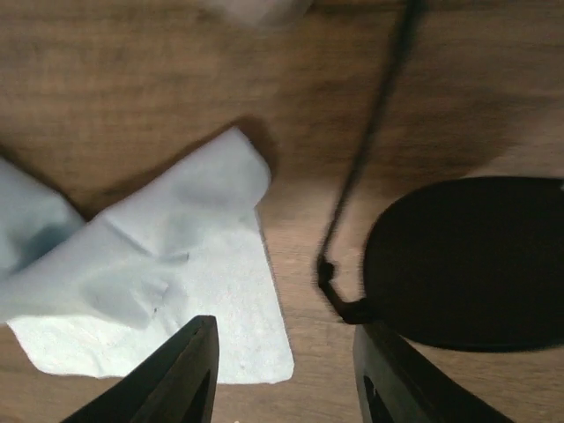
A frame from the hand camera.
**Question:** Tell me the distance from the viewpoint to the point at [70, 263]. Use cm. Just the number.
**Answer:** 11.6

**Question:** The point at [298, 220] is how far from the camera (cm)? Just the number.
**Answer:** 11.5

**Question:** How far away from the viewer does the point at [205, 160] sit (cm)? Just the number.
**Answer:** 10.8

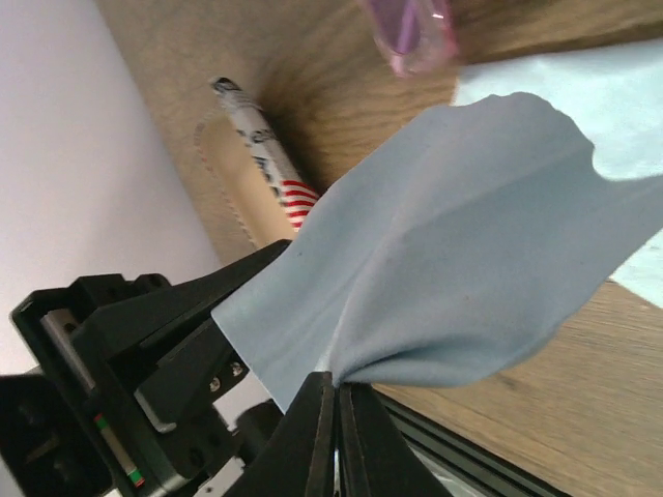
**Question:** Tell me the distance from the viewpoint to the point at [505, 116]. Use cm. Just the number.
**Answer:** 15.6

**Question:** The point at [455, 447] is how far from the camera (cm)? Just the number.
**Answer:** 36.6

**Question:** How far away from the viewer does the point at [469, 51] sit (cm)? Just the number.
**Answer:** 18.2

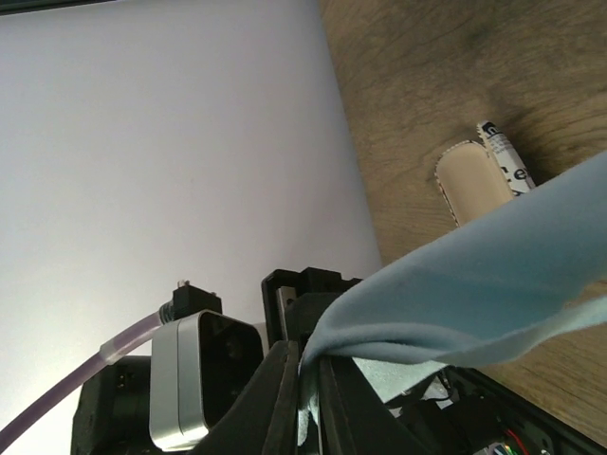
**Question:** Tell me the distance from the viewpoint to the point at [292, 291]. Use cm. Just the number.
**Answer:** 20.5

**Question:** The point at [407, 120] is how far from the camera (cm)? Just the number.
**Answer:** 50.9

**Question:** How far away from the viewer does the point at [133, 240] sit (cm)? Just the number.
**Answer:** 65.5

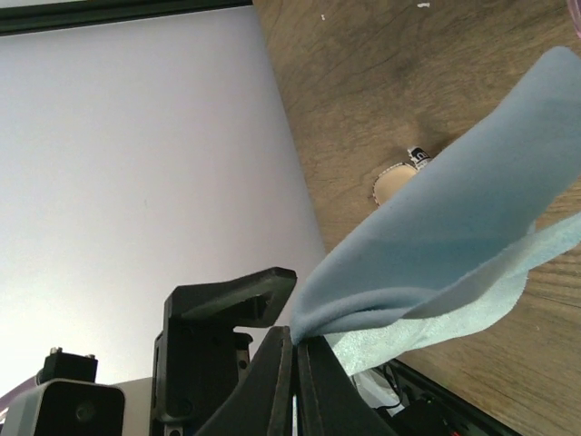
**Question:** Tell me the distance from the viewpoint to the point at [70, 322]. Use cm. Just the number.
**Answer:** 61.0

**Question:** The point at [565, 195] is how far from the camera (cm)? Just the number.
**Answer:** 26.8

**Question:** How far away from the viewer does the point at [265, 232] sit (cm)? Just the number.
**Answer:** 73.8

